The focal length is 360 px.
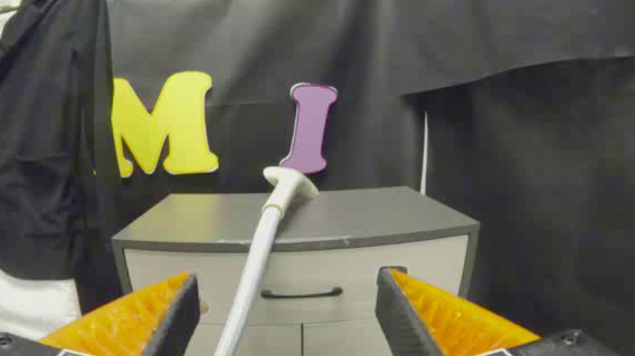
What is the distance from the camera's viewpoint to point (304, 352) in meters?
0.518

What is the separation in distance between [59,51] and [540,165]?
89.4 cm

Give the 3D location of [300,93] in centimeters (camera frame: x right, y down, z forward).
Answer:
(-4.9, -28.3, 102.4)

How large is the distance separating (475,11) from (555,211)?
473 millimetres

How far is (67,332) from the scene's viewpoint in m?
0.085

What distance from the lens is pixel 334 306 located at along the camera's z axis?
50.7 centimetres

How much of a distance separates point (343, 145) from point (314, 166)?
0.384 ft

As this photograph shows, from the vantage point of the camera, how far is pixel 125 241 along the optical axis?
455 millimetres

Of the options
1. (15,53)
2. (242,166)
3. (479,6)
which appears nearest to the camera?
(15,53)

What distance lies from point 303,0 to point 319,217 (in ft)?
2.491

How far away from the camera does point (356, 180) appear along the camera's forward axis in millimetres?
1133

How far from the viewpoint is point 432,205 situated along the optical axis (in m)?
0.644

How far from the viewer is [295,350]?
1.694 feet

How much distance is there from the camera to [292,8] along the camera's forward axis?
940 mm

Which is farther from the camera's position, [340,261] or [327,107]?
[327,107]

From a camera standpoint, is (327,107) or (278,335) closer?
(278,335)

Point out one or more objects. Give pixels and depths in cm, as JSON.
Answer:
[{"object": "white steamer hose", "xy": [239, 310], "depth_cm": 41.8}, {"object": "black jacket", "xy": [16, 119], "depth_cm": 44.0}, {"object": "white shirt", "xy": [15, 297], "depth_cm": 42.9}, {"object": "black drawer handle", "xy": [301, 292], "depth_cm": 49.8}]

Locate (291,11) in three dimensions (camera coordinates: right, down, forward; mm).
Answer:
(-71, -551, 940)
